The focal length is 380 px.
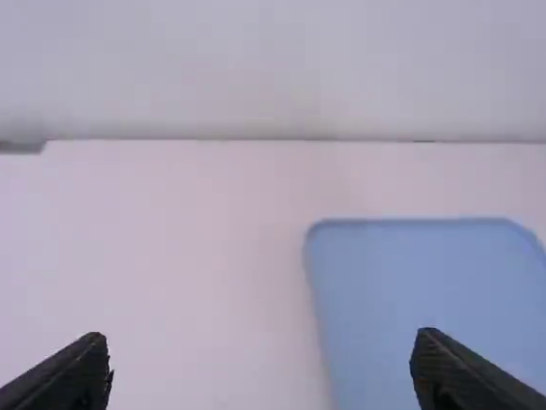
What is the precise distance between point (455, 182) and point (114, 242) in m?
0.442

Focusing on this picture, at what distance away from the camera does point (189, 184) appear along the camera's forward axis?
46.9 cm

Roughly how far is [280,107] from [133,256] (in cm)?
28.5

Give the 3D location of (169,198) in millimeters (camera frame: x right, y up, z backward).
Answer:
(-124, 8, -449)

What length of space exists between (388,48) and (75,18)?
1.238 feet

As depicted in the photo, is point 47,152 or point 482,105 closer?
point 47,152

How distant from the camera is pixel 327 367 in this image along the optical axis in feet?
1.062

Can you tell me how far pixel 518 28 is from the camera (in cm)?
48.7

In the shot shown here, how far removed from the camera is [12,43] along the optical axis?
17.13 inches

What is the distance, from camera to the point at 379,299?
0.375 meters

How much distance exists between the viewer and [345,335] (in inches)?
13.59

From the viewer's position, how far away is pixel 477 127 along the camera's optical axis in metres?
0.592

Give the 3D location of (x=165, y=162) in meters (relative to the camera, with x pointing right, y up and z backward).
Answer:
(-0.141, 0.056, -0.493)

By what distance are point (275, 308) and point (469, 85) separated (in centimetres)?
41.9

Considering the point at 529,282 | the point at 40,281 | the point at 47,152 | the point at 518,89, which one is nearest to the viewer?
the point at 40,281

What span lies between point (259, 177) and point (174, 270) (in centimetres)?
17.3

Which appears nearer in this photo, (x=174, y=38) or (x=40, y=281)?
(x=40, y=281)

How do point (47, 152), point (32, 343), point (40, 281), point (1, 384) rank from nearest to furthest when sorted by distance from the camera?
point (1, 384) < point (32, 343) < point (40, 281) < point (47, 152)

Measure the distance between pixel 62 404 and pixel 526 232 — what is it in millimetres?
523

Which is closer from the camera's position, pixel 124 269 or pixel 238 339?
pixel 238 339

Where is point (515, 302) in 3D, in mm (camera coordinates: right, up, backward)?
(246, -99, -387)

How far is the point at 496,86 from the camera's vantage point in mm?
543

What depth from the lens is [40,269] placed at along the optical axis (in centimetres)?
36.2
